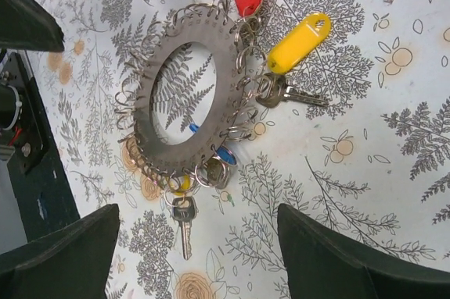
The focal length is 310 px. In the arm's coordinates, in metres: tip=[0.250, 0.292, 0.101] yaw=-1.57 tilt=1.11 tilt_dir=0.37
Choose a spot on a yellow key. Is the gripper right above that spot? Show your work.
Yellow key: pixel (313, 30)
Where the gripper would land: (270, 210)
Gap right in the picture: about 0.037 m
Gap up in the picture: about 0.122 m
Picture right, in the arm's axes = (cos(yaw), sin(yaw)) = (cos(-1.57), sin(-1.57)) = (0.001, -1.000)
Picture up, in the arm's axes = (-sin(yaw), cos(yaw)) = (1.000, 0.001)
Move = gap right * picture right + gap up * picture up = 0.037 * (0.001, -1.000) + 0.122 * (1.000, 0.001) = (0.122, -0.037) m
Goal = tip + move = (0.250, 0.292) + (0.122, -0.037) = (0.372, 0.255) m
Distance to move = sqrt(0.122^2 + (-0.037)^2) = 0.127 m
Lined up (within 0.02 m)? 0.127 >= 0.02, so no
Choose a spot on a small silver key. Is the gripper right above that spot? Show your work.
Small silver key: pixel (185, 211)
Where the gripper would land: (270, 210)
Gap right in the picture: about -0.077 m
Gap up in the picture: about -0.001 m
Picture right, in the arm's axes = (cos(yaw), sin(yaw)) = (cos(-1.57), sin(-1.57)) = (0.001, -1.000)
Picture up, in the arm's axes = (-sin(yaw), cos(yaw)) = (1.000, 0.001)
Move = gap right * picture right + gap up * picture up = -0.077 * (0.001, -1.000) + (-0.001) * (1.000, 0.001) = (-0.001, 0.077) m
Goal = tip + move = (0.250, 0.292) + (-0.001, 0.077) = (0.249, 0.369) m
Distance to move = sqrt((-0.001)^2 + 0.077^2) = 0.077 m
Lined up (within 0.02 m)? 0.077 >= 0.02, so no
